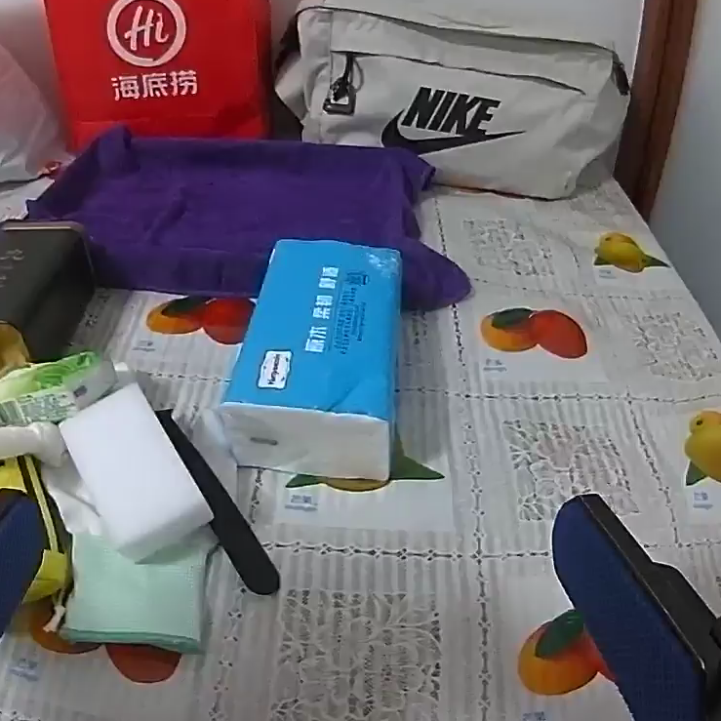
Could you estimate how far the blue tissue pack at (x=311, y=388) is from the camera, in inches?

12.3

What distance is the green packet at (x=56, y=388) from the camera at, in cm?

31.0

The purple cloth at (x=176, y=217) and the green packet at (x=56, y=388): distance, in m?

0.273

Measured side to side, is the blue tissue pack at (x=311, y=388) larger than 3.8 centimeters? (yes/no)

yes

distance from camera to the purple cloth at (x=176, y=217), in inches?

21.5

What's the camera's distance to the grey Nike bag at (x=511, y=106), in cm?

54.1

